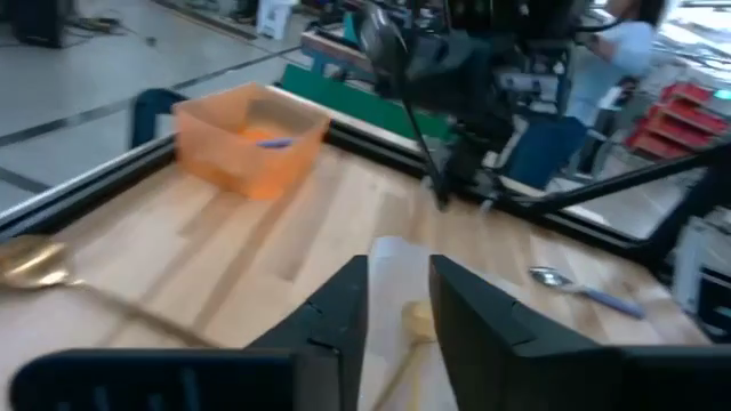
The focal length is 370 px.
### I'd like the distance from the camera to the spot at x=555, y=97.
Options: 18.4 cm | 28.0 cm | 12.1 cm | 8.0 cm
28.0 cm

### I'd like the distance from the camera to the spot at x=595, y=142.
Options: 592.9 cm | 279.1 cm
279.1 cm

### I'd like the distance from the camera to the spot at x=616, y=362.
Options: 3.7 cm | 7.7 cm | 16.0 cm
3.7 cm

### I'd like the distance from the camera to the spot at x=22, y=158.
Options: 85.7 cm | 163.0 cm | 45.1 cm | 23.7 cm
163.0 cm

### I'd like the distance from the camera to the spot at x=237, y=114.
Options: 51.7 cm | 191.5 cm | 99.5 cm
51.7 cm

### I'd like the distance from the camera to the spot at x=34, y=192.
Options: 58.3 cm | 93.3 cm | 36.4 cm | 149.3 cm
149.3 cm

